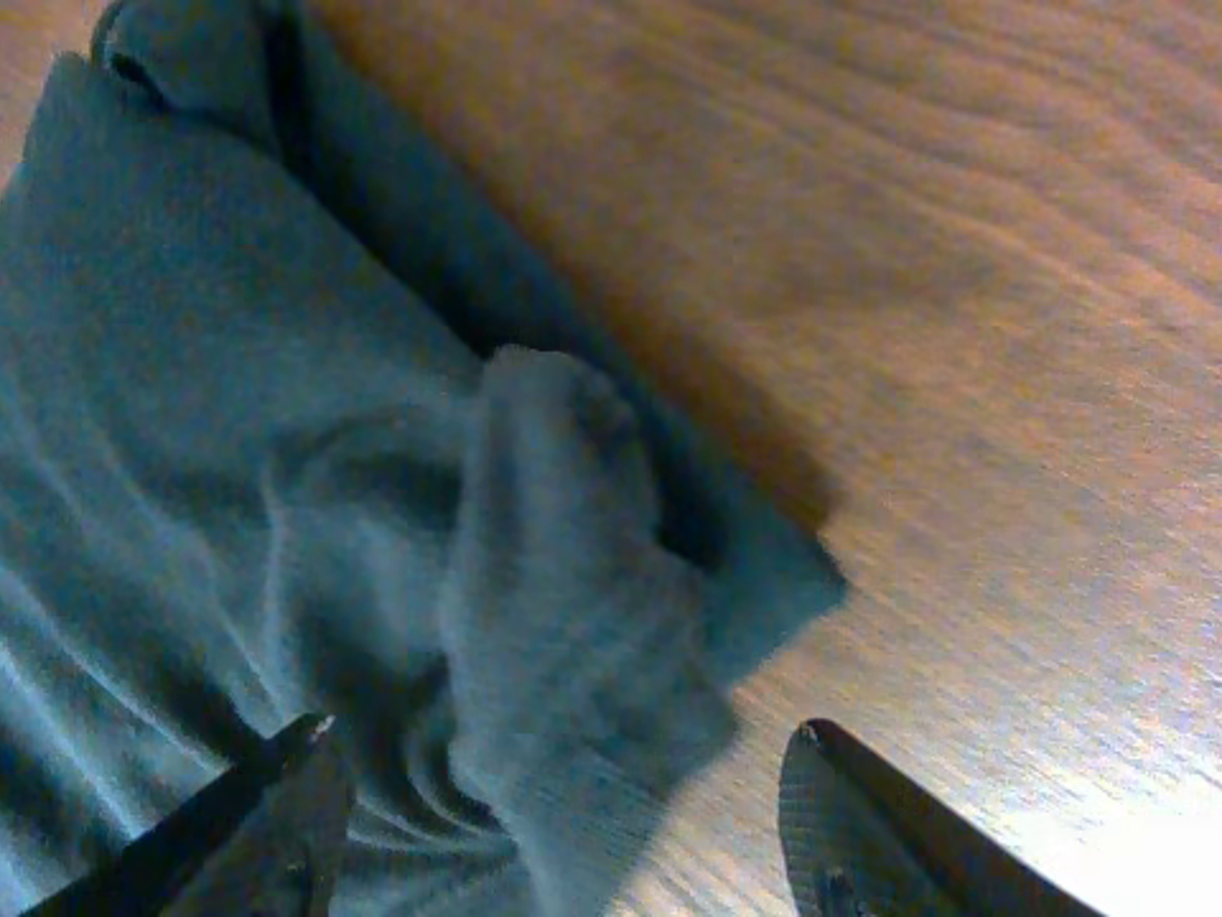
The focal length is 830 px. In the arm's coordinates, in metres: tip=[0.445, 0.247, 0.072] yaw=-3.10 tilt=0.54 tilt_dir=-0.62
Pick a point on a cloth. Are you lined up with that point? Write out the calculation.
Cloth: pixel (301, 480)
Spot straight below the gripper: (650, 674)
Error right in the image ≈ -0.064 m
Error up in the image ≈ 0.025 m
Image right, in the arm's axes = (cos(yaw), sin(yaw)) = (cos(-3.10), sin(-3.10)) = (-0.999, -0.042)
Image up, in the arm's axes = (-sin(yaw), cos(yaw)) = (0.042, -0.999)
Move = error right * image right + error up * image up = -0.064 * (-0.999, -0.042) + 0.025 * (0.042, -0.999) = (0.065, -0.022) m
Goal = tip + move = (0.445, 0.247) + (0.065, -0.022) = (0.510, 0.225) m
Distance to move = sqrt(0.065^2 + (-0.022)^2) = 0.069 m
Lined up (within 0.02 m)? 0.069 >= 0.02, so no
